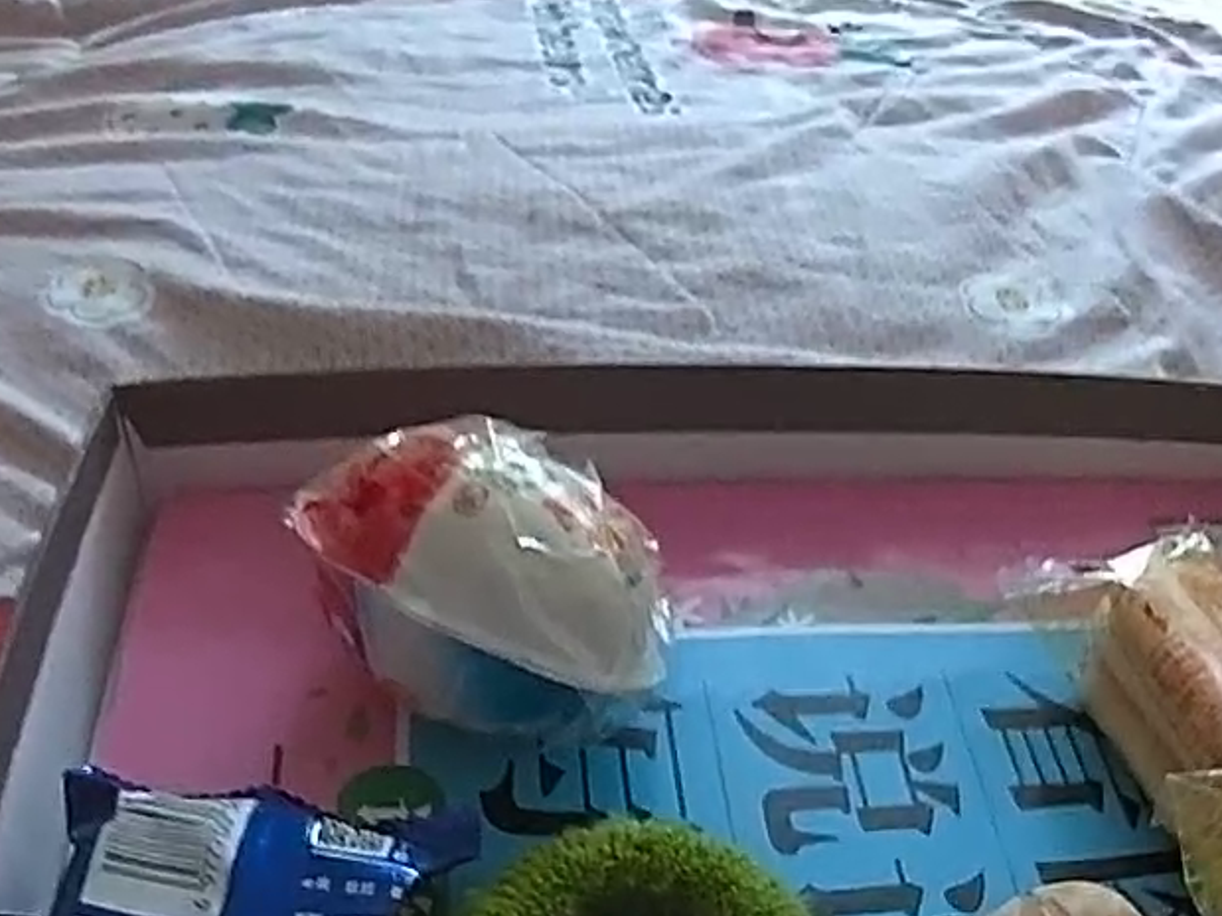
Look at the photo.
<question>From the camera's view, would pushing the wrapped white egg toy on its left side make it slide toward the shallow box lid?</question>
<answer>yes</answer>
<question>Which sideways nudge to the wrapped white egg toy is the risky one with the shallow box lid nearby, left or right from the camera's view?</question>
<answer>right</answer>
<question>Which of the wrapped white egg toy or the shallow box lid sits with a smaller gap to the image's lower border?</question>
<answer>the wrapped white egg toy</answer>
